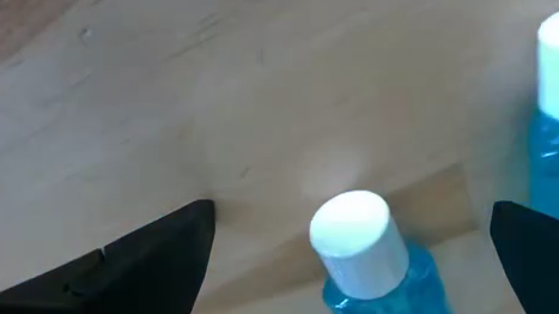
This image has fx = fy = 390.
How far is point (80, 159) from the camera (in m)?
0.091
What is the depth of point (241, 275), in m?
0.120
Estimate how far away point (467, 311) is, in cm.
14.9
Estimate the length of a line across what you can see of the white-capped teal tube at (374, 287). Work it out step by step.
Physical size ≈ 3.3 cm
Edges: (327, 304), (435, 267)
Size in the image = √((435 − 327)² + (304 − 267)²) = 114 px
